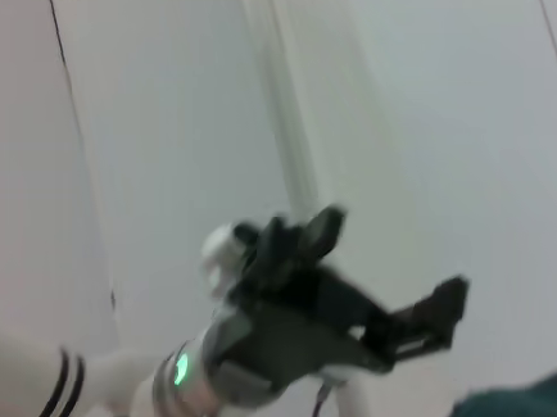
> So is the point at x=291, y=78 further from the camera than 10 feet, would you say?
no
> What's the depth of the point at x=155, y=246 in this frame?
4.8 feet
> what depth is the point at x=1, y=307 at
4.7 feet
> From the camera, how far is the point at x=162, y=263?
4.8 feet
